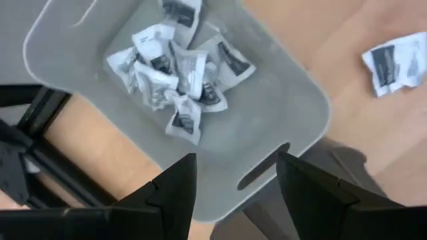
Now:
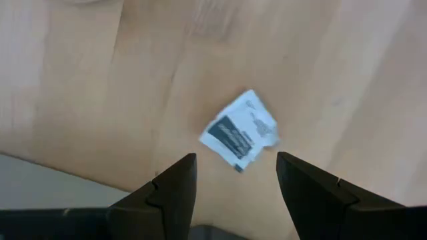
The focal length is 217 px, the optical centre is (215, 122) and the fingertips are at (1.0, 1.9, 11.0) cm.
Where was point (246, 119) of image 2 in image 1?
[407, 55]
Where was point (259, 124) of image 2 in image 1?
[414, 64]
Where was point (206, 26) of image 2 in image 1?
out of view
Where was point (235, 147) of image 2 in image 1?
[385, 74]
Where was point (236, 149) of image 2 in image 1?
[385, 75]
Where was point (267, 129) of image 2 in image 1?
[416, 71]
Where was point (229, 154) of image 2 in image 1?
[376, 79]
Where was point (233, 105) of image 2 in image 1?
[404, 39]
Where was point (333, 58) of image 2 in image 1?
out of view
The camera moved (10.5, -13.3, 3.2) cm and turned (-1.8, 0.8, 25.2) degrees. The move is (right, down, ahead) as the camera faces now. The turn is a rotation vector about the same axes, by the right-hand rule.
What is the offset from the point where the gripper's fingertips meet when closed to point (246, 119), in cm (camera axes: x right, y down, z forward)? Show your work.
Same point in image 1: (407, 55)
Lens distortion: small
Without the rotation = (407, 55) rotated by (1.8, -0.8, -25.2) degrees = (356, -27)
Parallax in y = -27 − 119 = -146 px
Pixels from centre = -27 − 122 = -149 px
Depth = (focal length × move down − pixels from centre × move ahead) / parallax = (217 × (-13.3) − (-149) × 3.2) / (-146) = (-2886.1 − (-476.8)) / (-146) = -2409.3 / (-146) = 16.5 cm
Right of the camera = (x − centre x) × depth / focal length = (246 − 215) × 16.5 / 217 = 2.4 cm
Down from the camera = (y − centre y) × depth / focal length = (119 − 122) × 16.5 / 217 = -0.2 cm
Offset = (right, down, depth) − fingertips = (2.4, -0.2, 16.5) − (1.0, 1.9, 11.0) = (1.4, -2.1, 5.5) cm
If I closed now, would that point be between the fingertips? no
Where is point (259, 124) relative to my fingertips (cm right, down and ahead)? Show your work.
Same point in image 1: (414, 64)
Lens distortion: small
Without the rotation = (414, 64) rotated by (1.8, -0.8, -25.2) degrees = (366, -22)
Parallax in y = -22 − 124 = -146 px
Pixels from centre = -22 − 122 = -144 px
Depth = (focal length × move down − pixels from centre × move ahead) / parallax = (217 × (-13.3) − (-144) × 3.2) / (-146) = (-2886.1 − (-460.8)) / (-146) = -2425.3 / (-146) = 16.6 cm
Right of the camera = (x − centre x) × depth / focal length = (259 − 215) × 16.6 / 217 = 3.4 cm
Down from the camera = (y − centre y) × depth / focal length = (124 − 122) × 16.6 / 217 = 0.2 cm
Offset = (right, down, depth) − fingertips = (3.4, 0.2, 16.6) − (1.0, 1.9, 11.0) = (2.4, -1.7, 5.6) cm
If I closed now, would that point be between the fingertips? no
